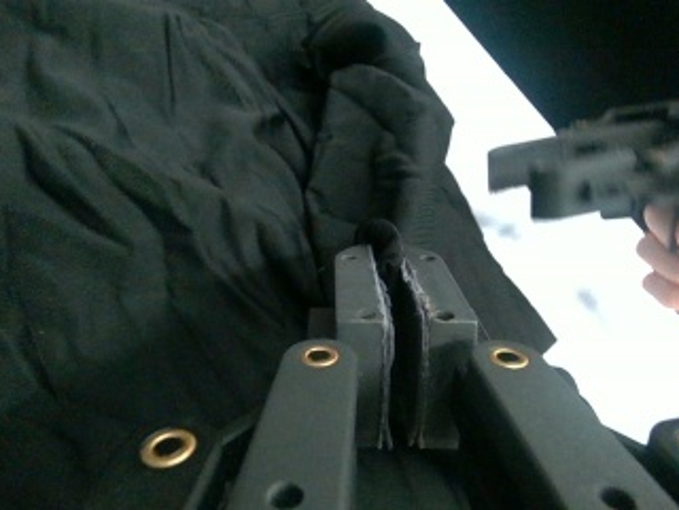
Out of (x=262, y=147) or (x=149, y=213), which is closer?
(x=149, y=213)

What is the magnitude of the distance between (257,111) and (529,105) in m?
0.399

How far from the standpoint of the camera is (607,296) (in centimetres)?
31.8

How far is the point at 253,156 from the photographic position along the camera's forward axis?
166mm

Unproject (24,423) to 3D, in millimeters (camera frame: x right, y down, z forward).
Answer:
(-62, 33, 91)

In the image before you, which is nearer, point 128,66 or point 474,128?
point 128,66

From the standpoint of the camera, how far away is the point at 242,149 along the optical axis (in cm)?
16.4

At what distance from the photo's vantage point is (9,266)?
102 mm

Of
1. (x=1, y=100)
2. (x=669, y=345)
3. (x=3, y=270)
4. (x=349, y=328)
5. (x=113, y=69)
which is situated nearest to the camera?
(x=349, y=328)

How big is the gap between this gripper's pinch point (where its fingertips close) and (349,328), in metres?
0.036

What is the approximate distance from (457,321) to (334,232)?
0.310 feet

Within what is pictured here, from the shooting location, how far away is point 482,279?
0.215 m

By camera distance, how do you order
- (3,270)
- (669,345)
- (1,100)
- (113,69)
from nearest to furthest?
(3,270) → (1,100) → (113,69) → (669,345)

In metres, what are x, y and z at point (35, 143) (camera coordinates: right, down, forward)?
(-0.077, -0.028, 0.116)

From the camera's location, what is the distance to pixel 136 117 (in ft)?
0.479

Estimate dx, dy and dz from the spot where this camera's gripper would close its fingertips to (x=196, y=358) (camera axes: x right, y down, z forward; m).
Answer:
(-0.047, 0.019, 0.004)

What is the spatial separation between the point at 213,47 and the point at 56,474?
0.155 metres

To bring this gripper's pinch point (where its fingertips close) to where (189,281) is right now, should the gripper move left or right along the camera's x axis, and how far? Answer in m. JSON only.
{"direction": "left", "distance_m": 0.051}

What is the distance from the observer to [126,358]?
0.353ft

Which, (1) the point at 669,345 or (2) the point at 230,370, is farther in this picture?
(1) the point at 669,345

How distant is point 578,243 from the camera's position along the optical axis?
340 mm

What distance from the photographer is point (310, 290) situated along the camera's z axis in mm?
138

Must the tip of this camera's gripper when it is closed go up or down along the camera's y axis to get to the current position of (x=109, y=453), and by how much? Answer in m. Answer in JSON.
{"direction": "down", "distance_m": 0.034}

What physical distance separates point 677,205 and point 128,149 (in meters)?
0.227

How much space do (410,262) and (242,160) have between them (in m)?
0.087

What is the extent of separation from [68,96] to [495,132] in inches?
12.31

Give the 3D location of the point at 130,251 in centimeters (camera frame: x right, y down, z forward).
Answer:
(-5.4, -0.1, 12.0)
